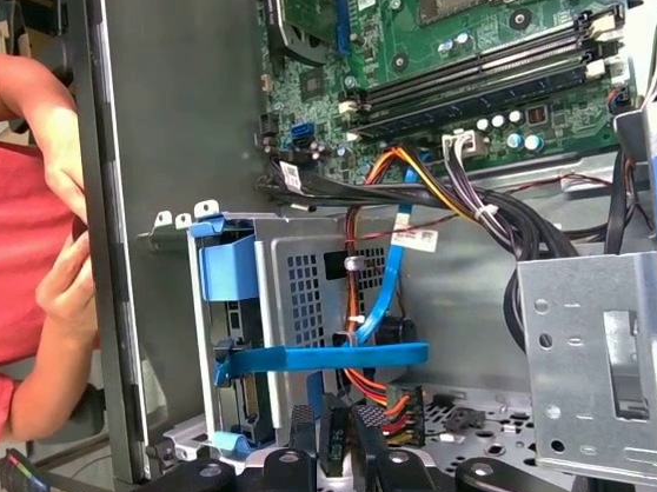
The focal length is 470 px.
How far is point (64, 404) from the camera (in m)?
0.658
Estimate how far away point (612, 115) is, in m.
0.239
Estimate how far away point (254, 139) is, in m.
0.368
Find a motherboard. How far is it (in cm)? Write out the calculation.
Location: (416, 52)
Edges: (261, 70), (630, 70)
Apparent size = 630 - 261 = 369 px
Actual size ≈ 25.4 cm
Distance from the camera = focal length × actual size / apparent size = 470 × 25.4 / 369 = 32.4 cm
